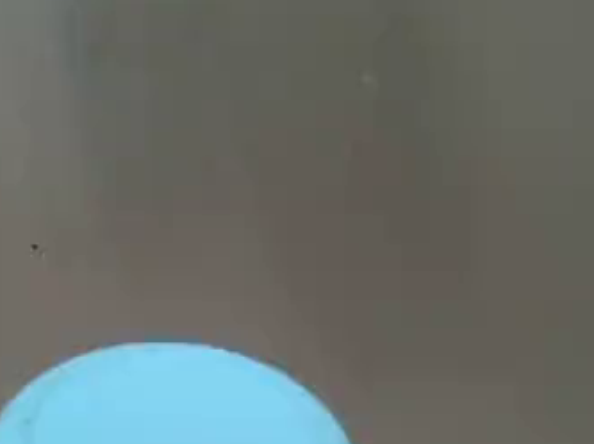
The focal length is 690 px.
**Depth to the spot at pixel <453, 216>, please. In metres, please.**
~0.439 metres

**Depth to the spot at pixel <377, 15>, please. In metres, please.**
~0.443 metres

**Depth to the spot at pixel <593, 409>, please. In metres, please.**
~0.442 metres

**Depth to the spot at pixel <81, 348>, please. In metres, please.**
~0.393 metres

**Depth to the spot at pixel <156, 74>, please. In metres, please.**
~0.417 metres

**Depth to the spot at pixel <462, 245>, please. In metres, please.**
~0.438 metres

